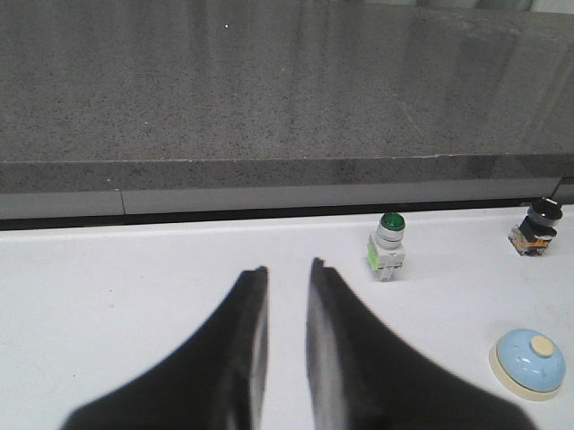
Q: Pixel (127, 311) vs pixel (487, 251), which is nearer the lens?
A: Pixel (127, 311)
Q: Estimate how far from the lens pixel (430, 133) is. No need to be exact. Write numbers in words.
A: Fifty-seven centimetres
Q: How far away from the viewer does pixel (134, 364) sit? No need to be exact. Write numbers in words.
A: Forty centimetres
Q: Could you work out the distance between pixel (127, 311) and pixel (430, 133)? No need to be exact. Write numbers in words.
A: Forty-two centimetres
Q: Which object has the greater depth, pixel (239, 219) or pixel (17, 395)?
A: Pixel (239, 219)
